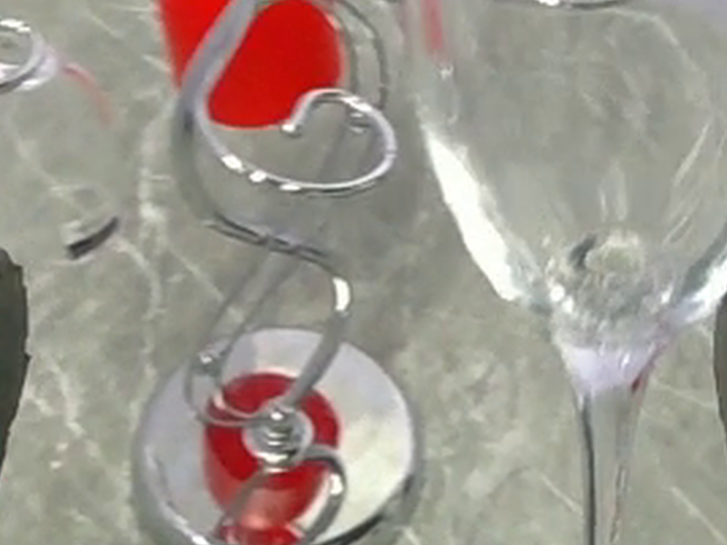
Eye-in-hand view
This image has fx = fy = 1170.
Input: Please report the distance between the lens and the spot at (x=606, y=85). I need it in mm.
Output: approximately 141mm
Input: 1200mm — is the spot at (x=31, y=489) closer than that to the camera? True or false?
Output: true
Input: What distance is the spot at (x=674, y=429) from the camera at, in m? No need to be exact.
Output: approximately 0.64m
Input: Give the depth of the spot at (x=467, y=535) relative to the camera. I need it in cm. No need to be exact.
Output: approximately 60cm
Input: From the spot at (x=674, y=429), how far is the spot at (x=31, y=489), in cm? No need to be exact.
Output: approximately 34cm
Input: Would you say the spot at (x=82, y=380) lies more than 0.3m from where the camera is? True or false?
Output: true
